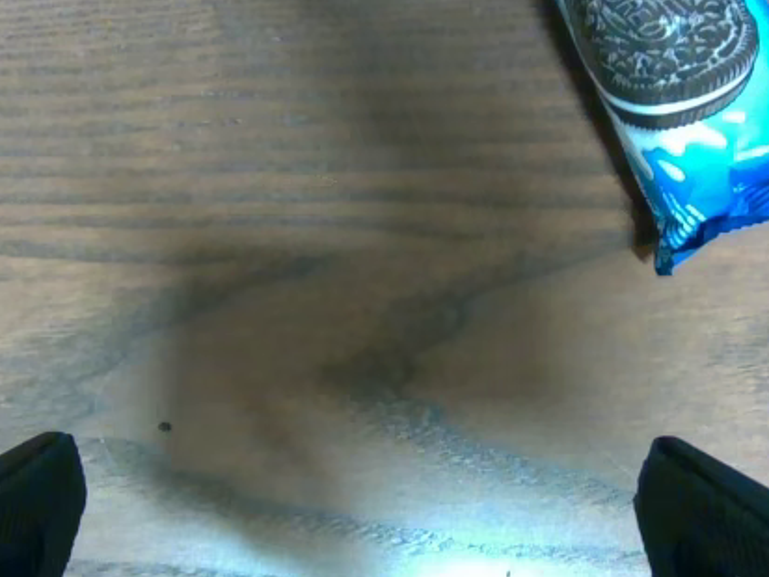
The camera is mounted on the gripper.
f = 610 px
What vertical jog, in the gripper's frame, puts the fingertips in line with the Oreo packet?
38 millimeters up.
Should the end effector go left or right so it's aligned with the Oreo packet?
Right.
what depth is the Oreo packet at
128 millimeters.
